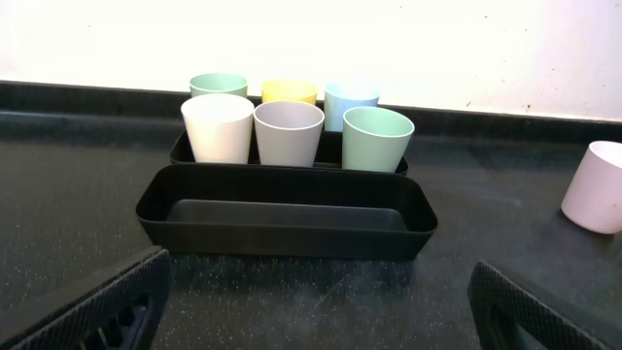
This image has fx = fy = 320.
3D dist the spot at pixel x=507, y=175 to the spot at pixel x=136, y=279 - 50.8 centimeters.
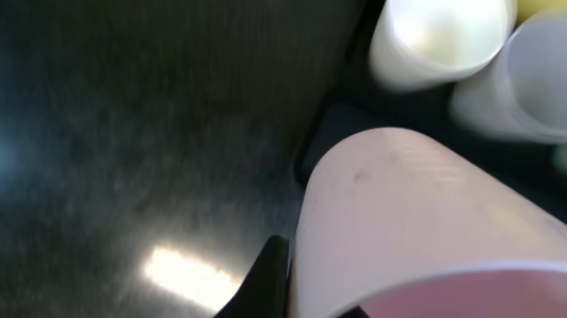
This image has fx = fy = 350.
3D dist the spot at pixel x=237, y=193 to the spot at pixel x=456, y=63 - 19.6 centimeters.
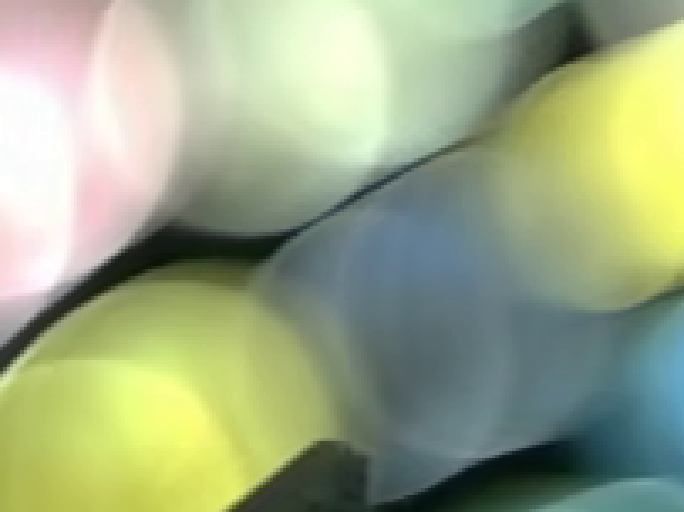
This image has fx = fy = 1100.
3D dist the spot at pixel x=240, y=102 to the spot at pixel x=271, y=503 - 19.8 centimeters.
